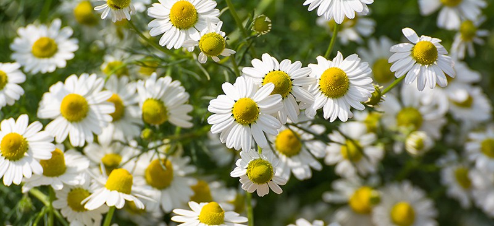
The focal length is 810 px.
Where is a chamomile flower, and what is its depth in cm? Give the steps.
Position in the image: (76, 109)
Endpoints: (45, 128), (109, 91)
Size in pixels = √((109 - 45)² + (128 - 91)²) = 74 px
Physical size ≈ 2.4 cm
Depth = focal length · physical size / size in pixels = 810 · 2.4 / 74 = 26.3 cm
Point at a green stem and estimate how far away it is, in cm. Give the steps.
Position in the image: (332, 40)
Endpoints: (326, 57), (338, 24)
Size in pixels = √((338 - 326)² + (57 - 24)²) = 35 px
Physical size ≈ 1.0 cm
Depth = focal length · physical size / size in pixels = 810 · 1.0 / 35 = 23.1 cm
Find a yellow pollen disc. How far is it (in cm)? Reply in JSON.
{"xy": [279, 82], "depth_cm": 22.2}
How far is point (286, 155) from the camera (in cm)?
26.8
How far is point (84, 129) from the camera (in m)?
0.26
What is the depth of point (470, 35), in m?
0.31
